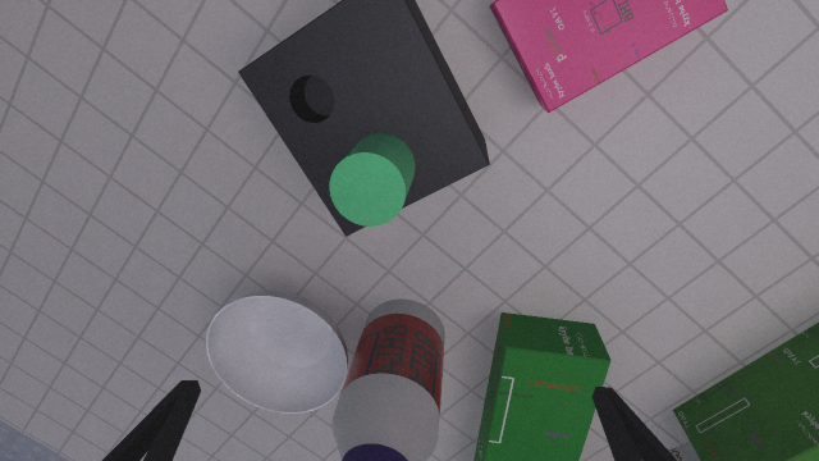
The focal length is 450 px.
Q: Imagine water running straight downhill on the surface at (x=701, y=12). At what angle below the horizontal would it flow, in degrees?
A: 0 degrees
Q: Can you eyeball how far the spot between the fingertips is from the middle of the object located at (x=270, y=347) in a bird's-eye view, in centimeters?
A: 12.2 cm
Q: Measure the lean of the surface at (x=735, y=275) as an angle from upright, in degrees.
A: 90 degrees
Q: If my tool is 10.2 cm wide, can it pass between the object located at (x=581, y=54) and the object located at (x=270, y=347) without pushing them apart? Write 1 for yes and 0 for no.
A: 1
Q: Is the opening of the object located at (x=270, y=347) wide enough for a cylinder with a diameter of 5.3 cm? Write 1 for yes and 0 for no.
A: 1
